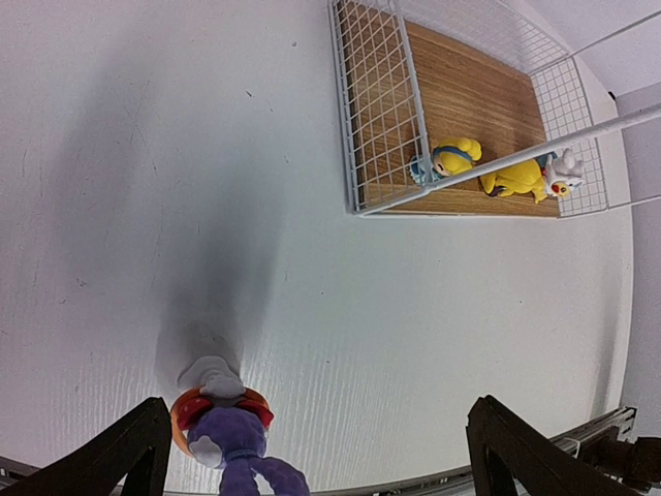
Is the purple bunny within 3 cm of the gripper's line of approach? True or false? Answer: false
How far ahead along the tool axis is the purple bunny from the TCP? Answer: 2.1 cm
